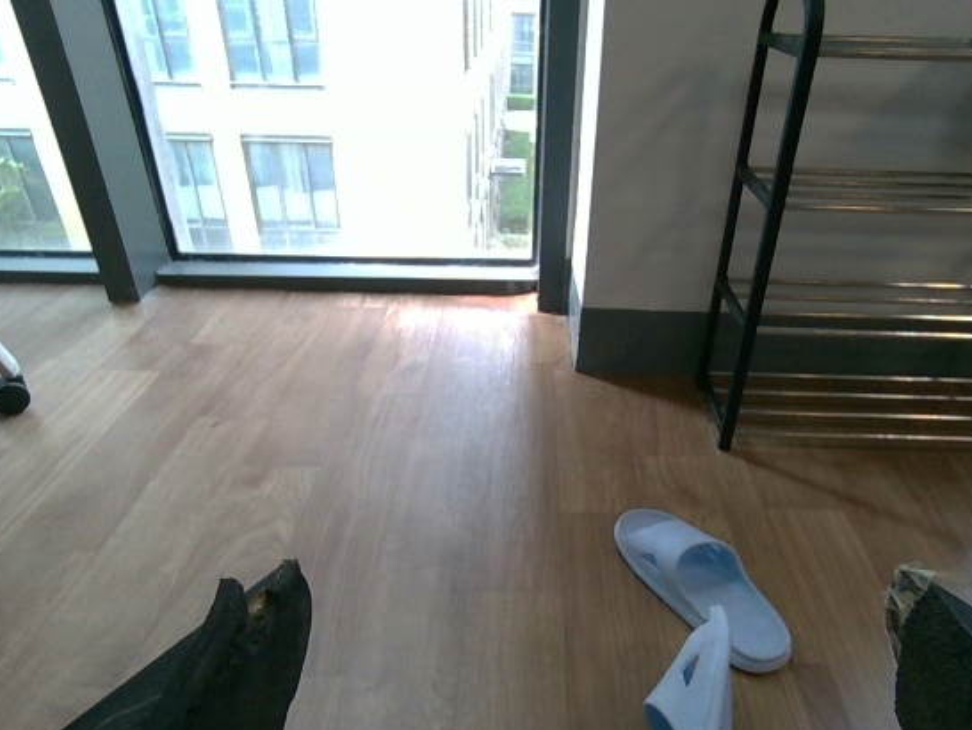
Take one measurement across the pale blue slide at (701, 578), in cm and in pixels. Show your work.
Physical size ≈ 23.9 cm
Opposite edges: (630, 511), (787, 659)
Size in pixels = sqrt((787 - 630)^2 + (659 - 511)^2) = 216 px
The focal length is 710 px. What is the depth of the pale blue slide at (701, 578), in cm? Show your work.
Depth = focal length * physical size / size in pixels = 710 * 23.9 / 216 = 78.6 cm
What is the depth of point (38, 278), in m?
1.55
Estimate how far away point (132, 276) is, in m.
1.46
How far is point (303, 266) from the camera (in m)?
1.58
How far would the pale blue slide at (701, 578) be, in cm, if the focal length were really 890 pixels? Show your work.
Depth = focal length * physical size / size in pixels = 890 * 23.9 / 216 = 98.5 cm
